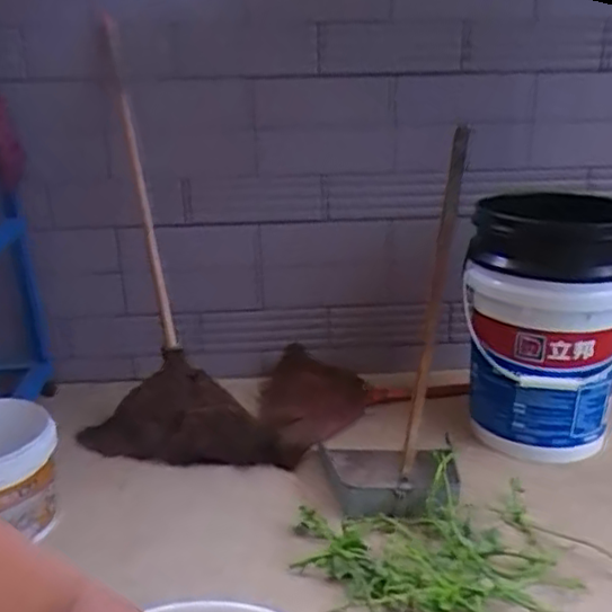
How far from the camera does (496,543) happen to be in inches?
42.10

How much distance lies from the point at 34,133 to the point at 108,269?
1.023 ft

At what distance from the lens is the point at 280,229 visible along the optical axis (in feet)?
4.977

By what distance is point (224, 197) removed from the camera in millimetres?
1461

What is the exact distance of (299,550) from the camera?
107.3 centimetres

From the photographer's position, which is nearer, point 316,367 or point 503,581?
point 503,581

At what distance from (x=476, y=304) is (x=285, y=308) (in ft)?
1.464

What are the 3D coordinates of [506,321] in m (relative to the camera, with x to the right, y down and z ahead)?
(0.355, 0.028, 1.261)

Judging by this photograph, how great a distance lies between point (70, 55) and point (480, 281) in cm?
91.0

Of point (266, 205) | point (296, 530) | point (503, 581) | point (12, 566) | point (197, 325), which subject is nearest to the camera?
point (12, 566)

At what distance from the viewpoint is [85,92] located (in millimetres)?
1443

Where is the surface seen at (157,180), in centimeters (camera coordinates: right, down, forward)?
(-30.1, -25.3, 147.0)

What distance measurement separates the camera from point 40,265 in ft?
5.145

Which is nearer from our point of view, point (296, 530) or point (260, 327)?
point (296, 530)

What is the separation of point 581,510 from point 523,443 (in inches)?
6.04

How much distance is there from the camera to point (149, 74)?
1420 mm

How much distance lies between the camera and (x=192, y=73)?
1411 mm

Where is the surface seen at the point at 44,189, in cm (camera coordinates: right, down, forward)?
(-54.4, -24.1, 151.7)

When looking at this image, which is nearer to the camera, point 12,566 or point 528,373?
point 12,566

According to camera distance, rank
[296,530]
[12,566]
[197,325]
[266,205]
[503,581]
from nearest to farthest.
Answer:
[12,566] < [503,581] < [296,530] < [266,205] < [197,325]

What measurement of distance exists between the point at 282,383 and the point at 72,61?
2.541 feet

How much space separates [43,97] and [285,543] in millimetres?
999

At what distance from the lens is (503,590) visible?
948 millimetres
